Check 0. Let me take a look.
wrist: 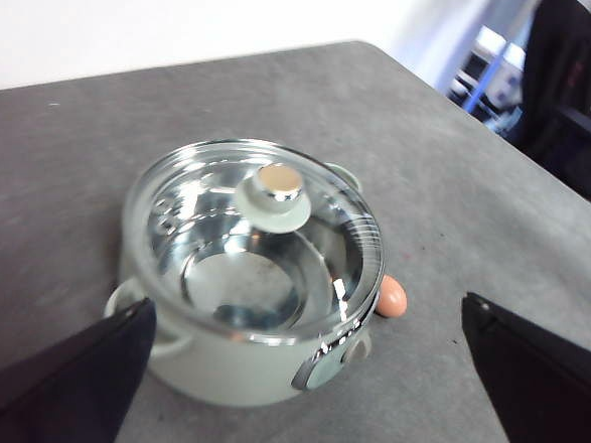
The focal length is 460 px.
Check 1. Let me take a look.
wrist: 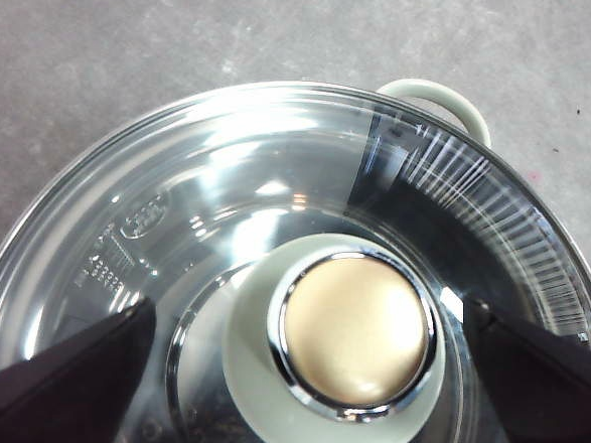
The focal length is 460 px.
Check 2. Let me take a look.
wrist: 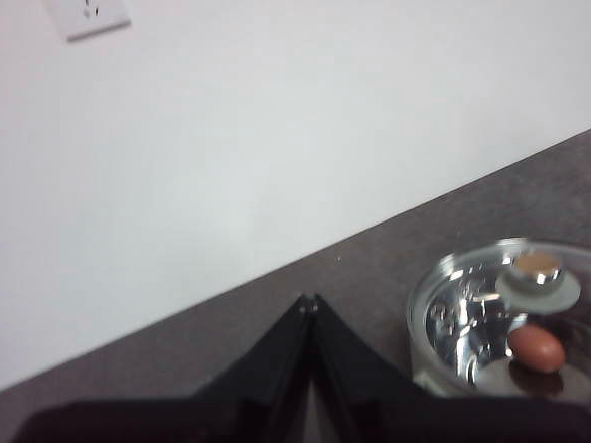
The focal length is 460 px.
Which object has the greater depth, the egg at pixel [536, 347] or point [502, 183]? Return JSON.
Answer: {"value": "point [502, 183]"}
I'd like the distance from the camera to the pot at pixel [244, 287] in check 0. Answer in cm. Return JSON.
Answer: {"value_cm": 50.7}
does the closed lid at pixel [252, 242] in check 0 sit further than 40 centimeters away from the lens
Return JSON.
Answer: {"value": true}
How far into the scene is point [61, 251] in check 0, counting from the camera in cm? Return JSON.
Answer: {"value_cm": 51.1}
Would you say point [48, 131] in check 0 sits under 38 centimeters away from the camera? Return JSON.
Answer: {"value": false}
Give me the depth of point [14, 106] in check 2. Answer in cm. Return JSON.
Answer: {"value_cm": 60.0}
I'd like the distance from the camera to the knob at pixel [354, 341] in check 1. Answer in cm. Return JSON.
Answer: {"value_cm": 12.3}
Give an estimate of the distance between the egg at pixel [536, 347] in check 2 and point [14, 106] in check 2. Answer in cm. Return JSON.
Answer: {"value_cm": 68.9}
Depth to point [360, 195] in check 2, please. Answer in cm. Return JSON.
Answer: {"value_cm": 87.7}
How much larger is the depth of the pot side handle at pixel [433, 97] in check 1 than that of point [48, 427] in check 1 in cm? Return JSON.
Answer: {"value_cm": 16.2}
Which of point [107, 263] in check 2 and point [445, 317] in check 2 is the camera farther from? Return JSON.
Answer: {"value": "point [107, 263] in check 2"}
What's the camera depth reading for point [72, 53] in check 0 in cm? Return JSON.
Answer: {"value_cm": 69.2}
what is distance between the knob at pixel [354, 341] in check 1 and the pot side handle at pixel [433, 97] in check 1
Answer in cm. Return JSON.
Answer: {"value_cm": 17.2}
